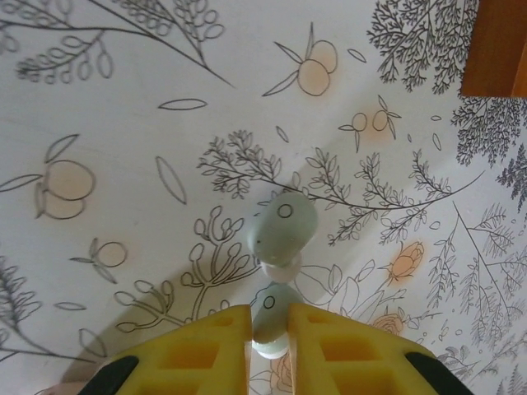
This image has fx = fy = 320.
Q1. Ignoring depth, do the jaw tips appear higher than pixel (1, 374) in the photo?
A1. yep

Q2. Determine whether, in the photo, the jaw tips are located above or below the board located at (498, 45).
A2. below

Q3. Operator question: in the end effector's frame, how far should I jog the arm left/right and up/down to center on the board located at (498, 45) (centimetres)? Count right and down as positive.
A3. 7.8, -7.3

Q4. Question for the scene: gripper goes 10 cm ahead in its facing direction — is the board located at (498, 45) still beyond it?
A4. nope

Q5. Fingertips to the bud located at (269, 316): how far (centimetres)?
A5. 0.9

